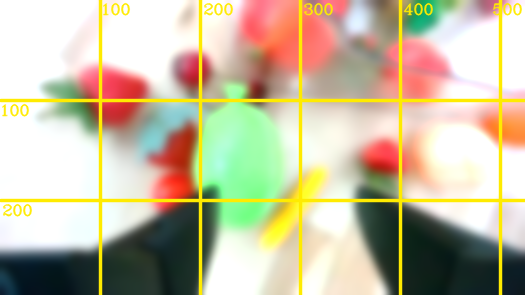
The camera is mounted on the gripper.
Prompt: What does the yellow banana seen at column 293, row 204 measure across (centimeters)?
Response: 1.4 cm

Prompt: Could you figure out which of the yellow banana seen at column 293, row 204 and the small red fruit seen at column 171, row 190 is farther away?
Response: The yellow banana

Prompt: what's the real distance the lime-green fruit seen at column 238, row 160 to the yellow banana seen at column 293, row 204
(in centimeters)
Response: 6.3 cm

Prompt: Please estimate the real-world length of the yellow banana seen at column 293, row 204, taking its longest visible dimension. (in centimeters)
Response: 6.7 cm

